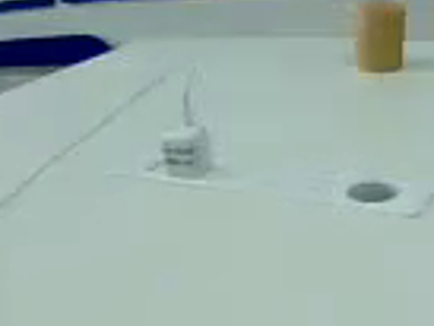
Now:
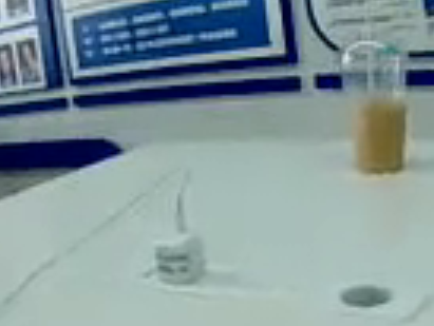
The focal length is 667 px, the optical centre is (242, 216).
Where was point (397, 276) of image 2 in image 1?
[403, 174]
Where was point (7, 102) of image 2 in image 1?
out of view
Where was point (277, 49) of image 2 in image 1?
out of view
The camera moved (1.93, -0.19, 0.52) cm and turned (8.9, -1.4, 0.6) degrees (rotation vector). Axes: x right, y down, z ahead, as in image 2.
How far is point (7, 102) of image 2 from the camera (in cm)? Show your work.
In image 1: out of view, so can't triangulate
Depth ≈ 333.7 cm
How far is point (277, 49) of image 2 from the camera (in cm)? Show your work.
In image 1: out of view, so can't triangulate
Depth ≈ 243.6 cm
